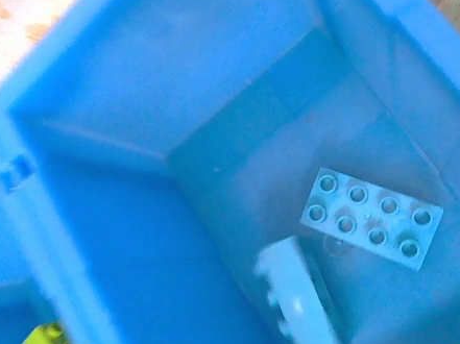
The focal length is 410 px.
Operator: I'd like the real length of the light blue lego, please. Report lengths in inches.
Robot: 2.5 inches.
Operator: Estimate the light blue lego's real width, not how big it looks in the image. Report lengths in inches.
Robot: 1.2 inches.
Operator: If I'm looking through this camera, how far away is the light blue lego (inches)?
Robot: 8.0 inches.
